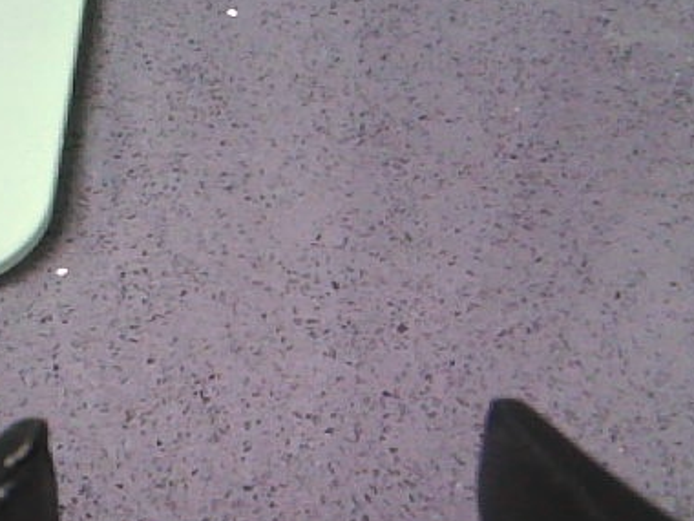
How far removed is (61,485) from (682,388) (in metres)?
0.193

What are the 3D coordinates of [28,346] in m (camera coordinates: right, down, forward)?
(-0.103, 0.028, 0.286)

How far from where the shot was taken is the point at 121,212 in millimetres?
317

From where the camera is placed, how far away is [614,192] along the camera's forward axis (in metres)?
0.336

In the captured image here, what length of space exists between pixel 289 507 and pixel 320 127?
0.484 ft

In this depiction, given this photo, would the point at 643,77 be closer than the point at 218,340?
No

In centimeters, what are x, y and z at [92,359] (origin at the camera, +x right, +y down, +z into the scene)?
(-8.2, 3.2, 28.5)

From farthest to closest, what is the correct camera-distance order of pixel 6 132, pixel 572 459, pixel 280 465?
pixel 6 132 > pixel 280 465 > pixel 572 459

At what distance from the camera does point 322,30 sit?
37.6cm

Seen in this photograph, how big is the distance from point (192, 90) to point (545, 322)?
0.527 ft

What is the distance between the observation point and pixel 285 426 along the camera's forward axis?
10.93 inches

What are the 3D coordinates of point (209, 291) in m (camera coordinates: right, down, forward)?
(-0.047, 0.011, 0.302)

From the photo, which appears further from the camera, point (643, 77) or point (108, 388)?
point (643, 77)

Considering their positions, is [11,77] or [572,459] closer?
[572,459]

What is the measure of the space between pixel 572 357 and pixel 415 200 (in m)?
0.077

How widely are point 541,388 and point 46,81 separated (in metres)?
0.218

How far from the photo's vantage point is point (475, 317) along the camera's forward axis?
303 mm

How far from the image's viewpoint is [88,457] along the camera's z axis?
0.878ft

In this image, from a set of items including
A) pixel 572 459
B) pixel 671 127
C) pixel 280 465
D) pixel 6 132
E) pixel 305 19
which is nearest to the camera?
pixel 572 459

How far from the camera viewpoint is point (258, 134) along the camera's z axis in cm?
34.2

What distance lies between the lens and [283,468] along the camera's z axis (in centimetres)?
27.0

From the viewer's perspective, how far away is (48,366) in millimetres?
283

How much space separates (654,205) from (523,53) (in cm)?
8.4
